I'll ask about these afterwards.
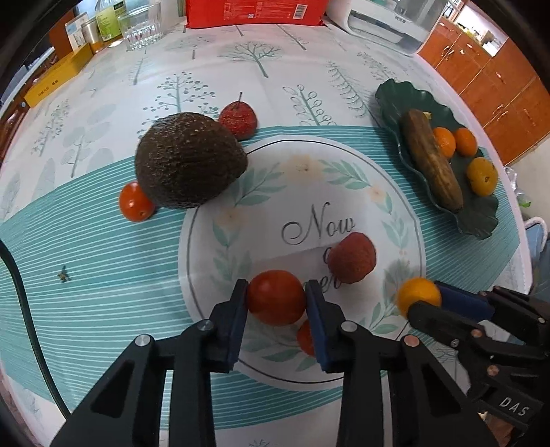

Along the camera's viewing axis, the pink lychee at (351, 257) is 12.0 cm out.
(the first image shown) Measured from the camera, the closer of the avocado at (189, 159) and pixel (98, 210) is the avocado at (189, 159).
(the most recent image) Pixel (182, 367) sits 5.5 cm from the camera.
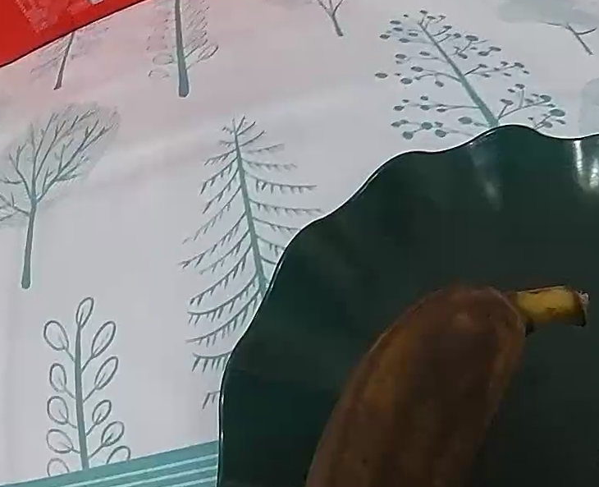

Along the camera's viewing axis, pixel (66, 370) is 18.4 cm out.
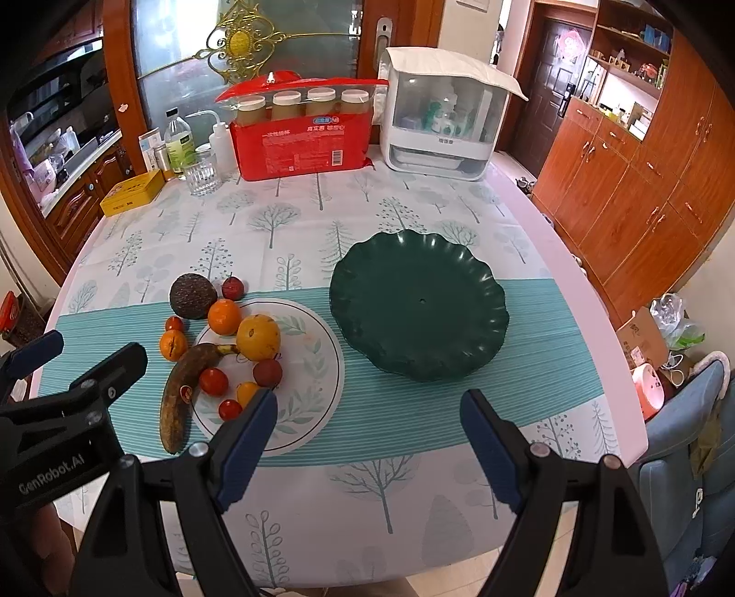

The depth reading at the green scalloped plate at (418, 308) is 36.6 cm.
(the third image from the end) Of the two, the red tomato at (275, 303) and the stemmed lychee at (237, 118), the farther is the stemmed lychee.
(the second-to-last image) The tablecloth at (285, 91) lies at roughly 24.9 cm from the camera.
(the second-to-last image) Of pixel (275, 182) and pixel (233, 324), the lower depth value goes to pixel (233, 324).
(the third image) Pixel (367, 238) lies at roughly 44.6 cm from the camera.
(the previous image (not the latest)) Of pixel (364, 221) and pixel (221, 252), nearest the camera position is pixel (364, 221).
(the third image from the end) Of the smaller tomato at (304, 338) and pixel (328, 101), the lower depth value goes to the smaller tomato at (304, 338).
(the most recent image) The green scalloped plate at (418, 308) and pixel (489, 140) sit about 45.4 cm from each other.
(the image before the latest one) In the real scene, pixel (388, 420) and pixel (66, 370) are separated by 14.4 cm, point to point.
